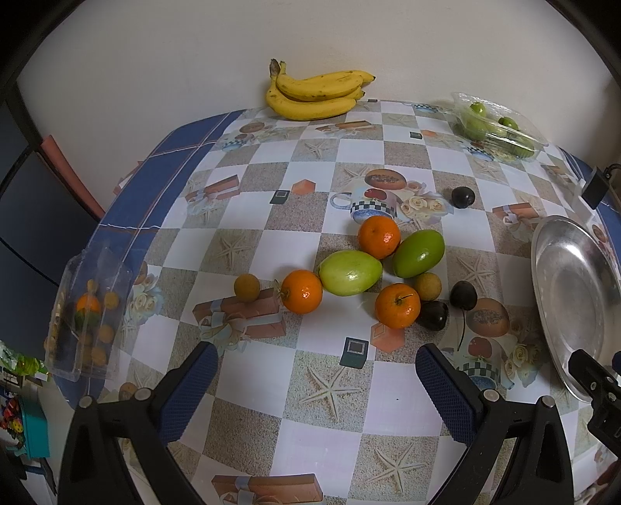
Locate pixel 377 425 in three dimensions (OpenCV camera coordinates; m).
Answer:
(0.050, 0.120, 0.156)

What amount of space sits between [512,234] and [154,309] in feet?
1.449

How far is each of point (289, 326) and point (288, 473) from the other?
13.3cm

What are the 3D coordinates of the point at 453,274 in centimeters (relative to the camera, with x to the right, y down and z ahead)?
(13.5, 0.1, 20.6)

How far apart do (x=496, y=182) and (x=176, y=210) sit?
47.9cm

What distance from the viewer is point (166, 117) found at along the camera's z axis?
484mm

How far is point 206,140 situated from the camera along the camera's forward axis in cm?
41.4

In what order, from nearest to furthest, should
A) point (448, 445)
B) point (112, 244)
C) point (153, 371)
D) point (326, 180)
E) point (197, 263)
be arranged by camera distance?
point (448, 445) → point (153, 371) → point (197, 263) → point (326, 180) → point (112, 244)

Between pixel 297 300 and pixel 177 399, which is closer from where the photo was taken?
pixel 177 399

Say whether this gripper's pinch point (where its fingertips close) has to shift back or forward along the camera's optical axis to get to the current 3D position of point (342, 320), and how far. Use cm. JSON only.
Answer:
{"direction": "forward", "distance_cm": 7.2}

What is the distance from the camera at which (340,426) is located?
0.161m

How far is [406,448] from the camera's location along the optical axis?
0.142 m

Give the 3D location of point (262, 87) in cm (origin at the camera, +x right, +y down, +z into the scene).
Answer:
(-11.9, -42.4, 41.5)

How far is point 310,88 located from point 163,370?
0.477 m

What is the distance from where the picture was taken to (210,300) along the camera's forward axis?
0.759ft

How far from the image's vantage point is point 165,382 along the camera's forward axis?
0.069 m

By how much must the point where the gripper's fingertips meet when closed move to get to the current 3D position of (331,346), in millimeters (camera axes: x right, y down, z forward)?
(14, 26, 63)

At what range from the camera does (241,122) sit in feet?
1.386

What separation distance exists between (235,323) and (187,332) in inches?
2.29

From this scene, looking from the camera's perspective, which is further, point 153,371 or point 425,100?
point 425,100

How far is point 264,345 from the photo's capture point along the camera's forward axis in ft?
0.661

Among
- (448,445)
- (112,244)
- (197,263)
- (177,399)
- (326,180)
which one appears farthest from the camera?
(112,244)

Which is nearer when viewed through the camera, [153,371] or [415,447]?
[415,447]

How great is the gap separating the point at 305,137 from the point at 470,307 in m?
0.339

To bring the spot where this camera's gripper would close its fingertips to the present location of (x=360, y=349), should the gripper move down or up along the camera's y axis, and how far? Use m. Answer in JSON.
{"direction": "down", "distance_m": 0.028}

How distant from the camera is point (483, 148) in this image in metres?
0.289

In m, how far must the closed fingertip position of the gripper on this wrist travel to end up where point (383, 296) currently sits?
0.077
